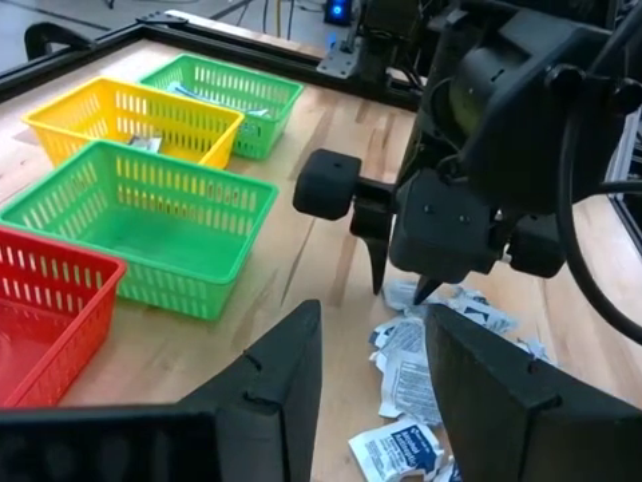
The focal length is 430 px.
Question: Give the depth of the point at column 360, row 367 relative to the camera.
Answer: 0.376 m

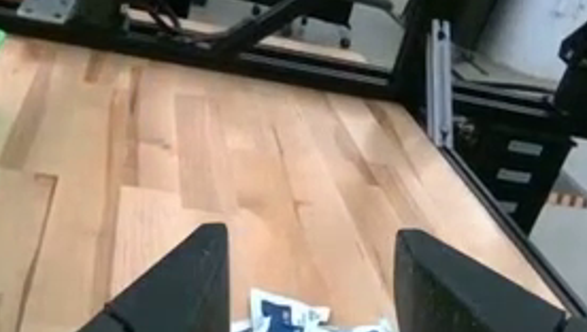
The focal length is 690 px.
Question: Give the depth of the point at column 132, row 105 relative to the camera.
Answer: 0.729 m

